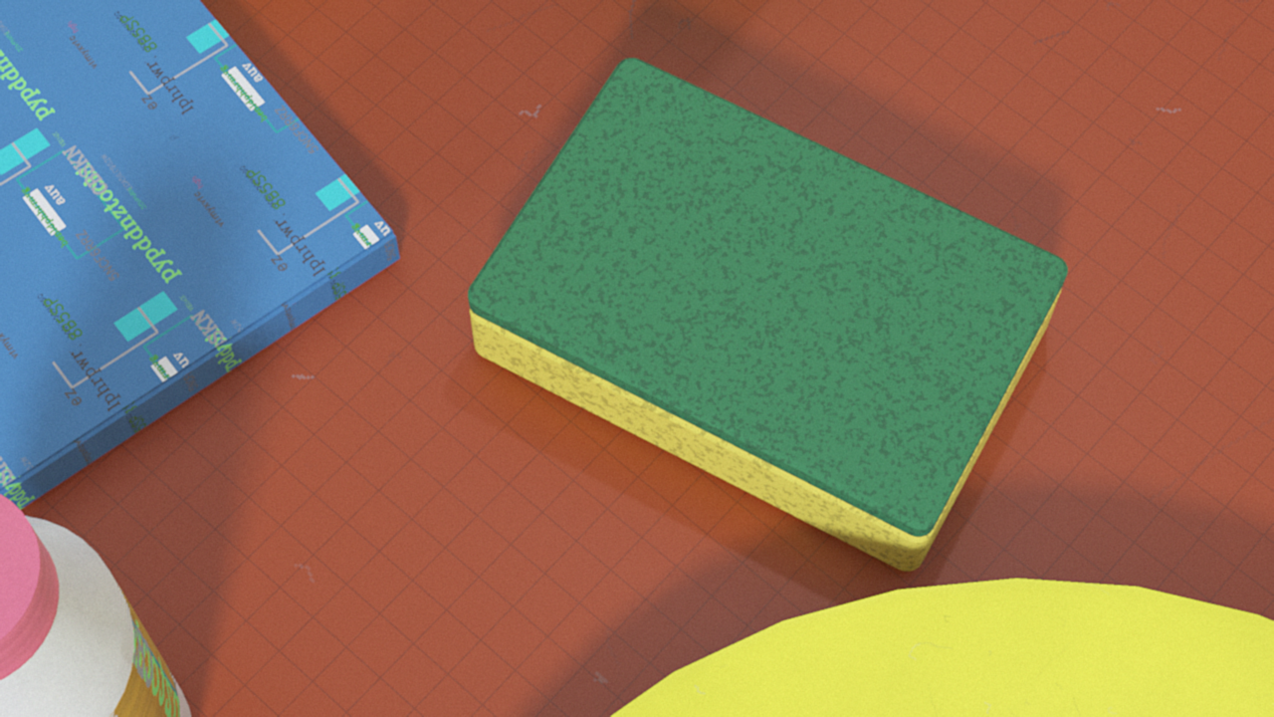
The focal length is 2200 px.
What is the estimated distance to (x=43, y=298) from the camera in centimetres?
45.5

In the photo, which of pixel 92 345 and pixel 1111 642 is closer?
pixel 1111 642

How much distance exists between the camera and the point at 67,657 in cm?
35.2

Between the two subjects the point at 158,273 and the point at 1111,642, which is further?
the point at 158,273

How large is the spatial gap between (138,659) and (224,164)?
0.432ft

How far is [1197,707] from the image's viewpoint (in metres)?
0.411

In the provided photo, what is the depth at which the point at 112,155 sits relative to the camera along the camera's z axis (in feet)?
1.544

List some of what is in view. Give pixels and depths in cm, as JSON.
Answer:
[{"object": "sponge", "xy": [766, 310], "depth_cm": 43.8}]

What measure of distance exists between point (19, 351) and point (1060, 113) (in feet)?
0.756

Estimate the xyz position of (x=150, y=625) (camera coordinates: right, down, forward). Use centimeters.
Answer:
(-9.6, 5.3, 43.6)

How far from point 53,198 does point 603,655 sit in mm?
153

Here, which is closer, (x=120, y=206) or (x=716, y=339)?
(x=716, y=339)

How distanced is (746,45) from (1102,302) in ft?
0.324

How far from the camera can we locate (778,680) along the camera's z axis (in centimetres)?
40.9

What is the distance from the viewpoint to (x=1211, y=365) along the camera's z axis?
0.462 meters

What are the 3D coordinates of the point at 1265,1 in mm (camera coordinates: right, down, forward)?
(144, -82, 502)

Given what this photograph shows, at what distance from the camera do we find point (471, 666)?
0.432 meters

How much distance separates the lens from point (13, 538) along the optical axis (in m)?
0.340
